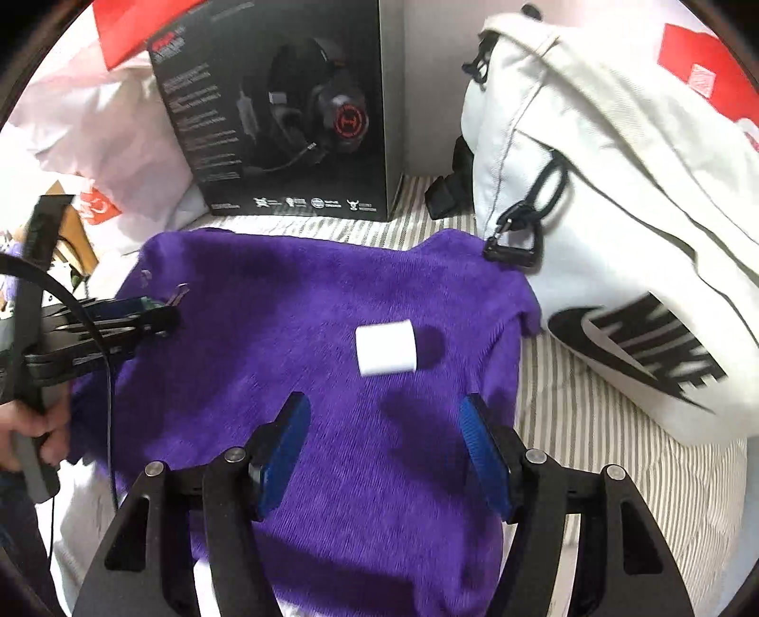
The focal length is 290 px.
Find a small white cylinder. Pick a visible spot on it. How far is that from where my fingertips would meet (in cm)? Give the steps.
Where the fingertips would meet: at (388, 403), depth ≈ 12.9 cm
Small white cylinder: at (385, 348), depth ≈ 15.7 cm
Ahead = object depth - fingertip depth = 15.7 - 12.9 = 2.8 cm
Right of the fingertips ≈ -0.1 cm
Down from the fingertips ≈ -2.3 cm
Straight-line distance = √(ahead² + right² + down²) = √(2.8² + (-0.1)² + (-2.3)²) = 3.6 cm
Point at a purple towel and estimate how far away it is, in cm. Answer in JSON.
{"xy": [383, 523], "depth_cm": 13.0}
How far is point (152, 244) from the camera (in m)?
0.216
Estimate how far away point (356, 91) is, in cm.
15.3
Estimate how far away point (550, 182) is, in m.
0.111
